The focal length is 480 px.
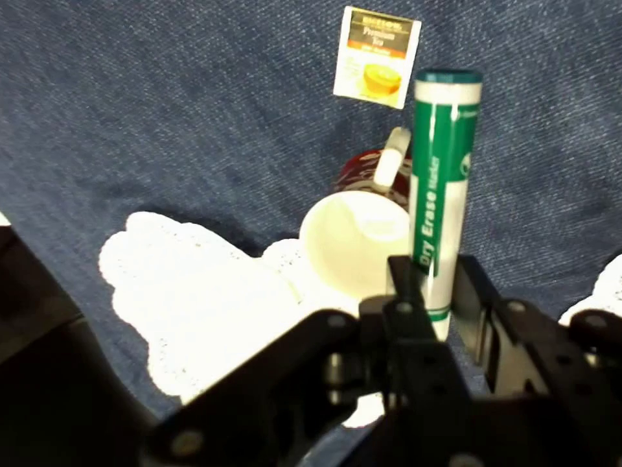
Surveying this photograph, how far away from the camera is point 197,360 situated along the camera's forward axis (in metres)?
0.57

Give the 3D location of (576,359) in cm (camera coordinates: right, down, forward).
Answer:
(5.5, 2.6, 9.4)

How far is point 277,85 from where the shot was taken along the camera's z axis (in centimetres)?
38.8

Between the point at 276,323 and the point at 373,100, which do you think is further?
the point at 276,323

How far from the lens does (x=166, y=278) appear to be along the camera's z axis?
1.740 ft

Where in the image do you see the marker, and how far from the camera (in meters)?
(444, 149), 0.144 meters

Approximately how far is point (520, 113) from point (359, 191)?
5.42 inches

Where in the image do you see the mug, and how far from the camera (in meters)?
(350,244), 0.364 meters

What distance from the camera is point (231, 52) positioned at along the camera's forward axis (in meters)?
0.39

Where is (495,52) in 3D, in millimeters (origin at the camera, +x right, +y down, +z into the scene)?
(131, -127, 328)

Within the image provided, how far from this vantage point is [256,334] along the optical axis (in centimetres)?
51.3

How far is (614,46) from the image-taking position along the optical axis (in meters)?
0.30

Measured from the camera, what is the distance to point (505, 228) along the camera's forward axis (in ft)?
1.26

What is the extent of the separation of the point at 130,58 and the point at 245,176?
5.45 inches

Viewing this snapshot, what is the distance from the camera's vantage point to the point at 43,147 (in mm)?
511

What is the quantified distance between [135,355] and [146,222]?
0.23 m

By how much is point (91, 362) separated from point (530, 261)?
1032 millimetres

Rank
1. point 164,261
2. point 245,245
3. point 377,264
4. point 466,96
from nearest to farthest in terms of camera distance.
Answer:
1. point 466,96
2. point 377,264
3. point 245,245
4. point 164,261

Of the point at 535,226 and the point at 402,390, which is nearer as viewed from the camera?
the point at 402,390
